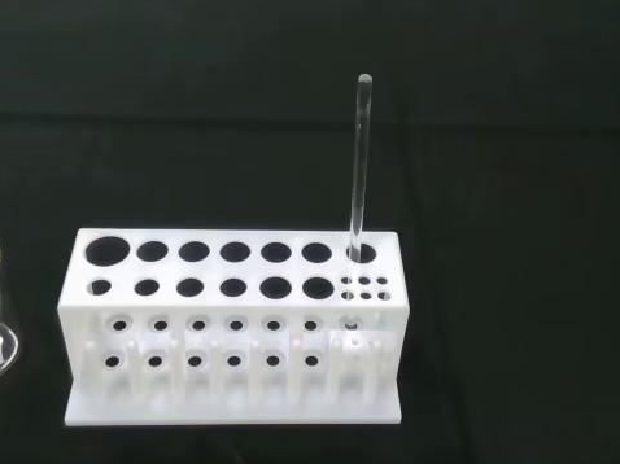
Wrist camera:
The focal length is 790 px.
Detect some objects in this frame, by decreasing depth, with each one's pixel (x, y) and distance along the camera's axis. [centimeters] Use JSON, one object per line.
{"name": "white test tube rack", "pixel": [161, 327], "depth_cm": 52.0}
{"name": "glass stirring rod", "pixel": [365, 82], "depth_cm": 44.6}

